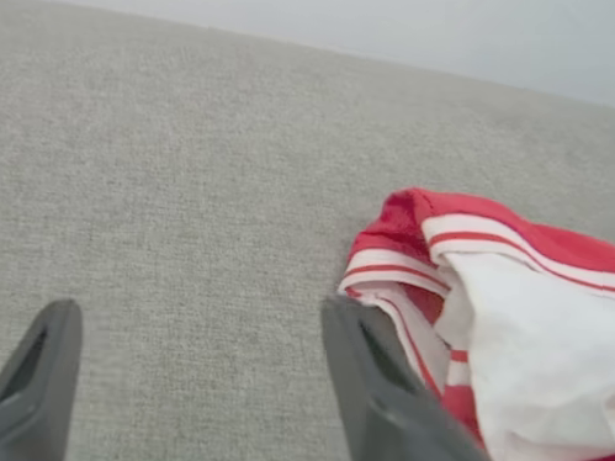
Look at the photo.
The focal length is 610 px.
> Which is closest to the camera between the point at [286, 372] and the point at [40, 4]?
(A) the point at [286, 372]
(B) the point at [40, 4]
A
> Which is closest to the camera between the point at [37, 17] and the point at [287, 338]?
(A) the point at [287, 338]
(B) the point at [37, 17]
A
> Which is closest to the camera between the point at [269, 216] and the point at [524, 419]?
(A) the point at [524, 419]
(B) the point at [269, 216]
A
